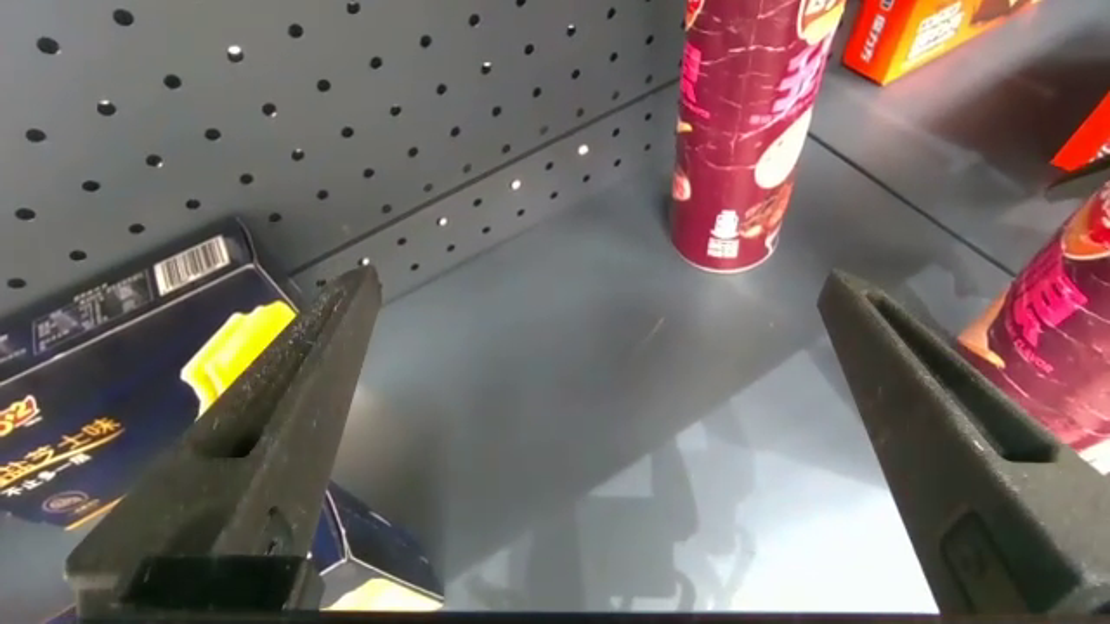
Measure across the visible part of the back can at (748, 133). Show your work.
True size ≈ 5.8 cm
Edge pixels: (678, 128), (805, 138)
Apparent size = √((805 - 678)² + (138 - 128)²) = 127 px
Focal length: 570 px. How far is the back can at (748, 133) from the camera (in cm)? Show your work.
Distance from the camera = focal length · true size / apparent size = 570 · 5.8 / 127 = 26.0 cm
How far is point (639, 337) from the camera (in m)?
0.316
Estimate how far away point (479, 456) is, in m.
0.286
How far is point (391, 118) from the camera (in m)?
0.266
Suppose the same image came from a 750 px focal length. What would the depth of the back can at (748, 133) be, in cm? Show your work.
Distance from the camera = focal length · true size / apparent size = 750 · 5.8 / 127 = 34.3 cm
